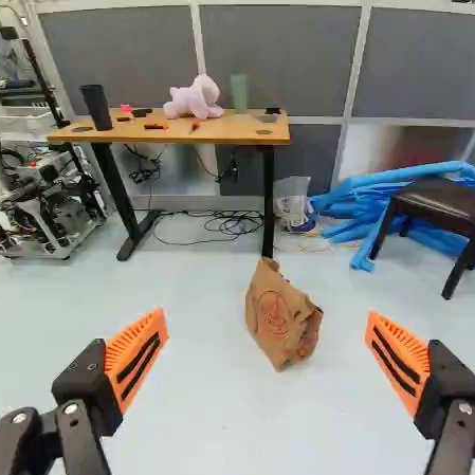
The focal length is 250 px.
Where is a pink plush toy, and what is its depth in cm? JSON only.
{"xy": [194, 97], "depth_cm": 120.4}
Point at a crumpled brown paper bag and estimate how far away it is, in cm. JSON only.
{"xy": [279, 317], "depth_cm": 99.8}
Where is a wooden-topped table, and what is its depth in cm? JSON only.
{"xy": [172, 132], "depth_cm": 110.8}
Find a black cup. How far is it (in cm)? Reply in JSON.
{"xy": [97, 106], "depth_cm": 107.9}
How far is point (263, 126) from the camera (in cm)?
118.5
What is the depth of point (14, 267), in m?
1.474
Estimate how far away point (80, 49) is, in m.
1.312
